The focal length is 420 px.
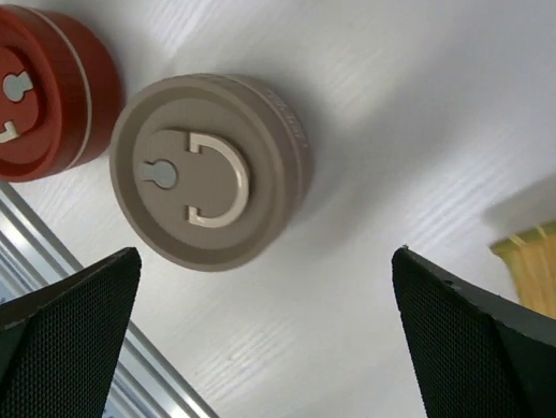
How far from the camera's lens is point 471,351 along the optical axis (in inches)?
3.61

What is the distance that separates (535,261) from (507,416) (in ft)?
0.574

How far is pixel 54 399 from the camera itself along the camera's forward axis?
91 mm

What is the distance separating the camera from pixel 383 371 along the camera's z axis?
0.309 metres

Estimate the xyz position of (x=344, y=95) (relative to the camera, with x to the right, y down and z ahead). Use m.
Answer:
(0.040, -0.069, 0.255)

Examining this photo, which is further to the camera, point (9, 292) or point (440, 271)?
point (9, 292)

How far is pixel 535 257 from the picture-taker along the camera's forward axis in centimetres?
22.4

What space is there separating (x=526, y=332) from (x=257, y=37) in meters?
0.232

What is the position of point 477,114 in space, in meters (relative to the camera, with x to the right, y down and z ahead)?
(0.112, -0.053, 0.235)

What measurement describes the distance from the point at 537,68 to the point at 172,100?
0.643 ft

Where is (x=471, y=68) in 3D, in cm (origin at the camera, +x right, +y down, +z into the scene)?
(10.6, -7.7, 22.8)

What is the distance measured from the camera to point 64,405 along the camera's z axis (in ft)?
0.315

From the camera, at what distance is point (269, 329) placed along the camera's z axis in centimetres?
33.1

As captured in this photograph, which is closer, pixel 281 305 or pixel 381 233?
pixel 381 233

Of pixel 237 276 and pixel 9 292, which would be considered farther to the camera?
pixel 9 292

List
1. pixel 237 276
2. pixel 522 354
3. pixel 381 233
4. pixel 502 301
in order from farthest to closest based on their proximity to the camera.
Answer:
pixel 237 276 → pixel 381 233 → pixel 502 301 → pixel 522 354

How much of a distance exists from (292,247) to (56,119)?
6.97 inches

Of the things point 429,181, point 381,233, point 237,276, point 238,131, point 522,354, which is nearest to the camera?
point 522,354

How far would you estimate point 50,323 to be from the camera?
89 millimetres

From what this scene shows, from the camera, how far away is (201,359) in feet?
1.204

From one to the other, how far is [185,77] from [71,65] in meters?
0.090

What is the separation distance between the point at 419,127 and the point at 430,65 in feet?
0.116

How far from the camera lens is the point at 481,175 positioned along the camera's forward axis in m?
0.244
